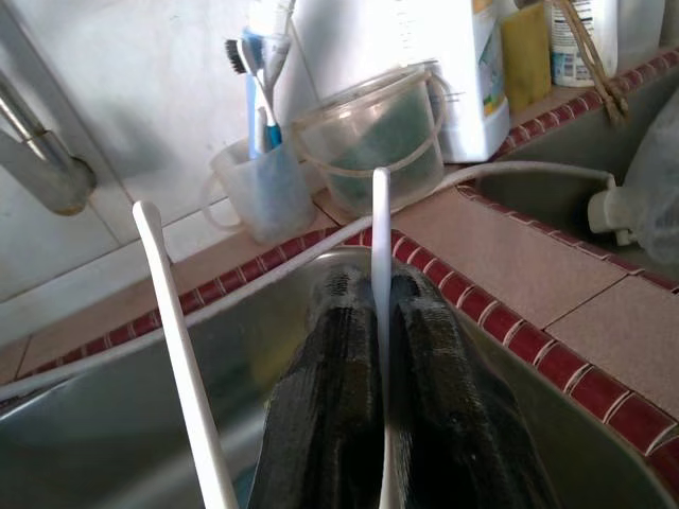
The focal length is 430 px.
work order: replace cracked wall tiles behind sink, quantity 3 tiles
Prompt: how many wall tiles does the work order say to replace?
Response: the work order says to replace 3 tiles.

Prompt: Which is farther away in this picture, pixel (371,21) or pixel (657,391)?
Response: I think pixel (371,21).

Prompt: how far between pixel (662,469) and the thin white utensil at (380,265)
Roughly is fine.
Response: Best guess: 6 inches.

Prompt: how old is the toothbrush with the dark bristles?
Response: can't tell from the photo

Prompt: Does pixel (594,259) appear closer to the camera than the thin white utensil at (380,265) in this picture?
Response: No

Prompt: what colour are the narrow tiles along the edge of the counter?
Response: dark red

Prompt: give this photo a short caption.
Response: a sink with toiletries along the ledge

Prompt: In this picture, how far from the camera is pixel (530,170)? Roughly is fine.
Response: Pixel (530,170) sits about 15 inches away.

